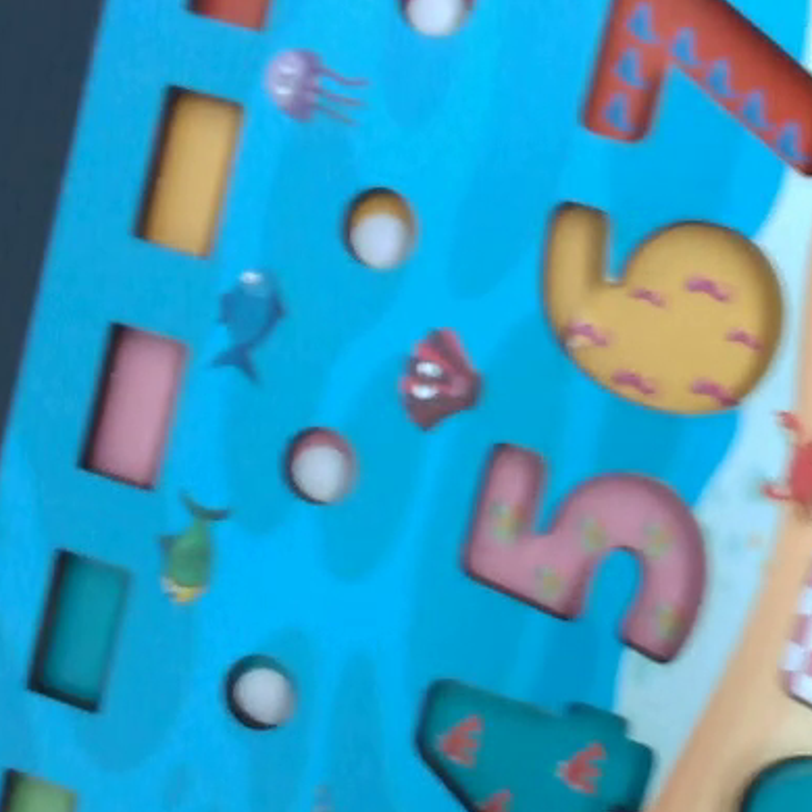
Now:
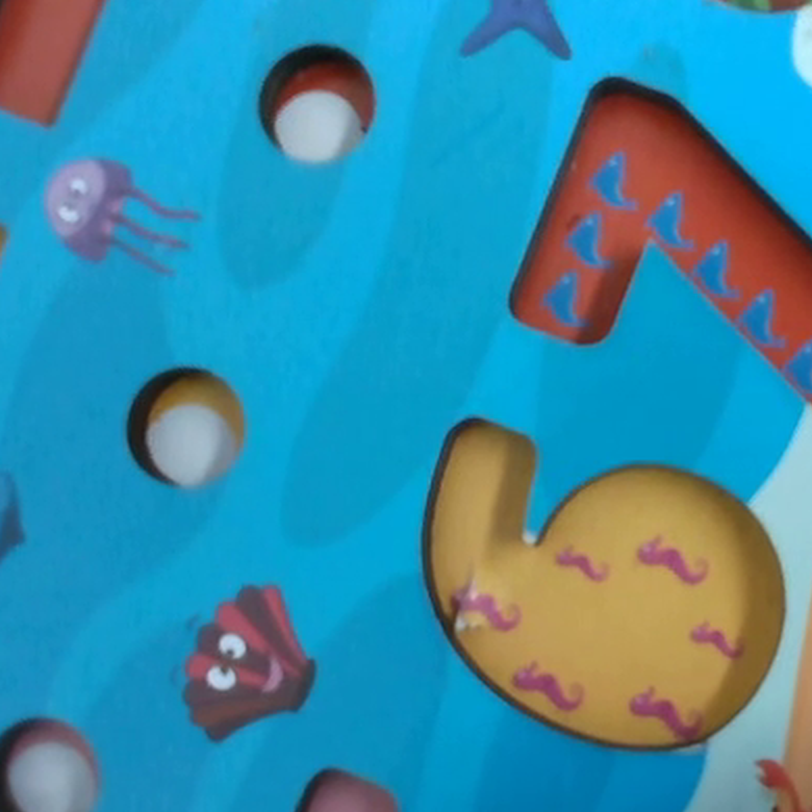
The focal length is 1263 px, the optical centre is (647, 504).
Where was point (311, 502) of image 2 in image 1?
[465, 271]
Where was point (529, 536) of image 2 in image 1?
[612, 280]
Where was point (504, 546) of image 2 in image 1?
[596, 289]
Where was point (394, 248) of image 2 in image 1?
[500, 89]
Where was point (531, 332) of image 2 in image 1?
[597, 137]
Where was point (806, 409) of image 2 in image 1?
[789, 170]
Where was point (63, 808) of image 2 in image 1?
[333, 488]
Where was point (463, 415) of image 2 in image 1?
[556, 200]
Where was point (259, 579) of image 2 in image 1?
[439, 325]
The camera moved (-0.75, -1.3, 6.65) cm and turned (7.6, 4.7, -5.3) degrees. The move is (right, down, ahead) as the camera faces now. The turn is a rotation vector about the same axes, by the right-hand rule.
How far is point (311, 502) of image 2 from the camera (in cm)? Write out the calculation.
Same point in image 1: (465, 271)
Lens distortion: small
Without the rotation = (465, 271) rotated by (-7.6, -4.7, 5.3) degrees = (376, 418)
Disparity in y = 418 - 502 = -84 px
Pixels from centre = 418 - 504 = -86 px
Depth = (focal length * move down - pixels from centre * move ahead) / disparity = (1263 * (-1.3) - (-86) * 6.65) / (-84) = (-1641.9 - (-571.9)) / (-84) = -1070 / (-84) = 12.7 cm
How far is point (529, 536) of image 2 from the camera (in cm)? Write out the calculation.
Same point in image 1: (612, 280)
Lens distortion: small
Without the rotation = (612, 280) rotated by (-7.6, -4.7, 5.3) degrees = (522, 442)
Disparity in y = 442 - 536 = -94 px
Pixels from centre = 442 - 504 = -62 px
Depth = (focal length * move down - pixels from centre * move ahead) / disparity = (1263 * (-1.3) - (-62) * 6.65) / (-94) = (-1641.9 - (-412.3)) / (-94) = -1229.6 / (-94) = 13.1 cm
